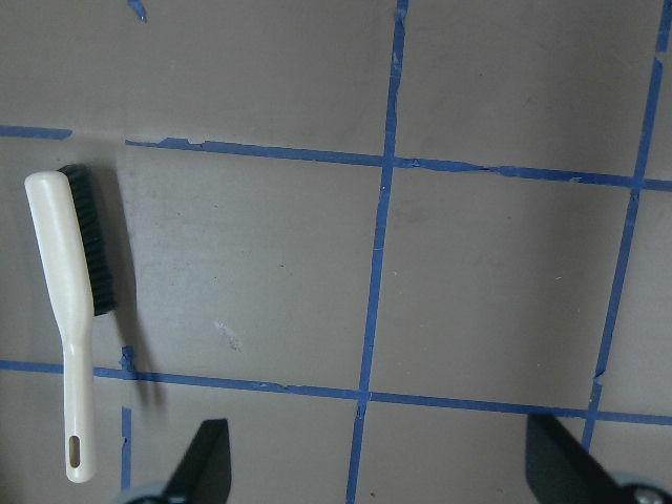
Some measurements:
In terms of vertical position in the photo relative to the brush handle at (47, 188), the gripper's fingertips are further down.
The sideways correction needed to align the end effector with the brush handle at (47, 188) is 26 cm to the left.
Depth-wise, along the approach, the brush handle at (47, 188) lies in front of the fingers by 27 cm.
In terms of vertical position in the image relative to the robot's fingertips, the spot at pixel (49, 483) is further down.
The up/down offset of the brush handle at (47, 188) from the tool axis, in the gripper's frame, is 8 cm up.
